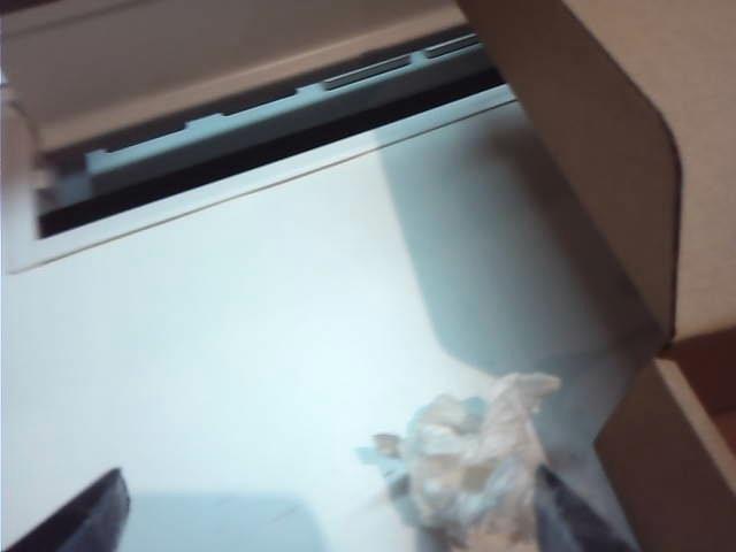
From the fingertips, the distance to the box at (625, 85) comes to 9.9 cm.
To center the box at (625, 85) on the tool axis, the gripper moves 6.0 cm right and 6.1 cm up.
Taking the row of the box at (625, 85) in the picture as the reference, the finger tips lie below it.
